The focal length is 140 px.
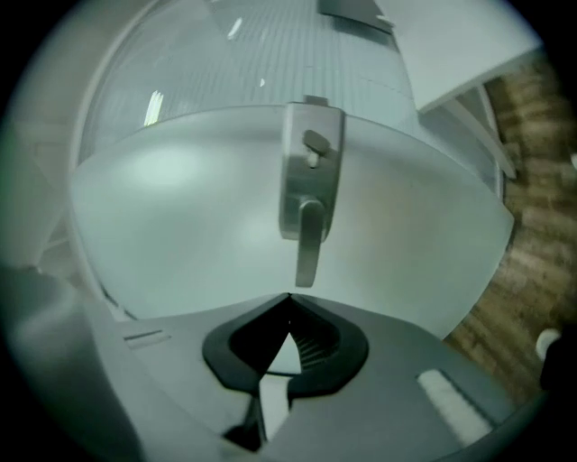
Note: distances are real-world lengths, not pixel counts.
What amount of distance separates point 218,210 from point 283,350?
48.7cm

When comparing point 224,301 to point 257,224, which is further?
point 224,301

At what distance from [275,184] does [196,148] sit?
197mm

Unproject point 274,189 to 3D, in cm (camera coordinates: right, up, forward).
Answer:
(-3.0, 7.6, 25.8)

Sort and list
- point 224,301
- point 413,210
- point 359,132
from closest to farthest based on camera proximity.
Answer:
point 359,132, point 413,210, point 224,301

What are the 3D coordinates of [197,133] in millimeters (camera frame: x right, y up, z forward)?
(-192, 198, 217)

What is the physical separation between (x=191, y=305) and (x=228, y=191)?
1.244 feet

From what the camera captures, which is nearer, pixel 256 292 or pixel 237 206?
pixel 237 206

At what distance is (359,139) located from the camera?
21.0cm

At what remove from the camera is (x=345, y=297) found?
0.309 metres

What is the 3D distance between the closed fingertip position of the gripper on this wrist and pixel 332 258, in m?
0.205

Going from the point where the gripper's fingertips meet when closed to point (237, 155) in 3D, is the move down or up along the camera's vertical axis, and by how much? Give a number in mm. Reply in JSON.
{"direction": "up", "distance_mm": 199}

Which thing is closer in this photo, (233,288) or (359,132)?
(359,132)

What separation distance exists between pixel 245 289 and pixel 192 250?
16.5 cm

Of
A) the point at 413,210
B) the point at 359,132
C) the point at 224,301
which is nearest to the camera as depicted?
the point at 359,132

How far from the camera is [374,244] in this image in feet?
0.902

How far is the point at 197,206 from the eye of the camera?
0.875 ft

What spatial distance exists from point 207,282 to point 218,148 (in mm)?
327

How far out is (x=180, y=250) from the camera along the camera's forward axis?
0.294 m

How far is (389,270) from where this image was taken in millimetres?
288

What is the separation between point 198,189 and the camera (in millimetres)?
258

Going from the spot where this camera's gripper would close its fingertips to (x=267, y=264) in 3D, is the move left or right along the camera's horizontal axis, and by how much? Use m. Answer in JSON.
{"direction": "left", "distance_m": 0.043}

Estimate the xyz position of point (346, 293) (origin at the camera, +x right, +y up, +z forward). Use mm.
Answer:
(142, -163, 307)

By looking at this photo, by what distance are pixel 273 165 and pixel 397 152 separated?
0.254 m

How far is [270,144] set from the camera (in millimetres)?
238

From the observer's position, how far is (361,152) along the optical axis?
232 mm

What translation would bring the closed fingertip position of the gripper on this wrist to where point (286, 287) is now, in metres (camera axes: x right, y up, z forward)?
(-0.002, -0.086, 0.200)
